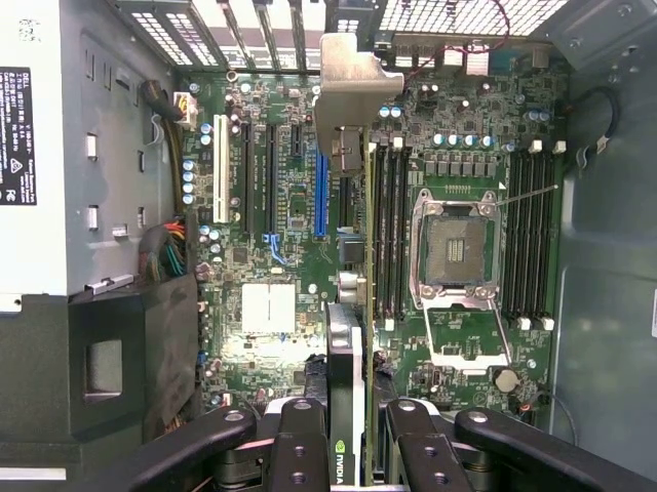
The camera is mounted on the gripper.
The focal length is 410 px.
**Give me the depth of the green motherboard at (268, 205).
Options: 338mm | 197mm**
338mm

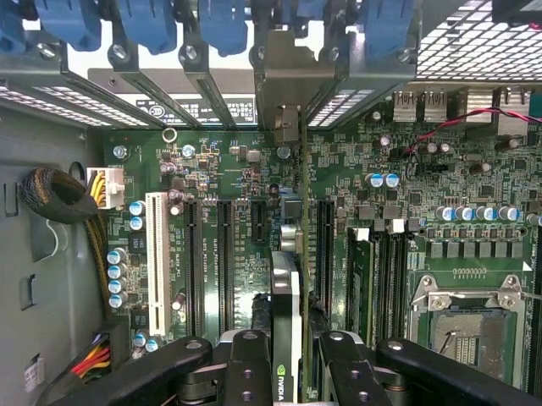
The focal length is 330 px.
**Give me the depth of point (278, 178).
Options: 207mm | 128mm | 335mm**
207mm

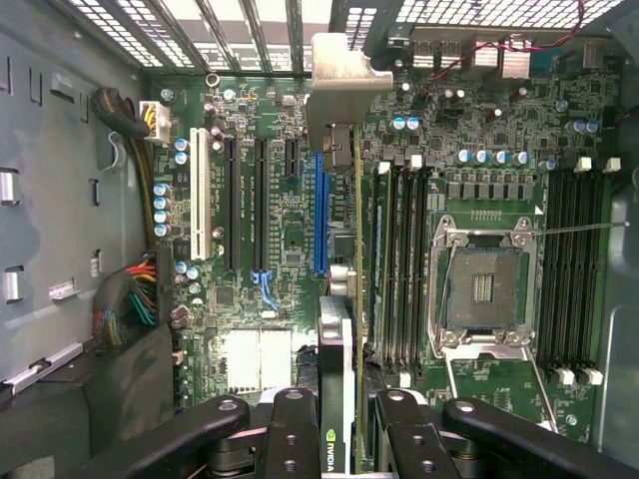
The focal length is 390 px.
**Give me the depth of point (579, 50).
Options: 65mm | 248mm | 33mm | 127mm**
248mm

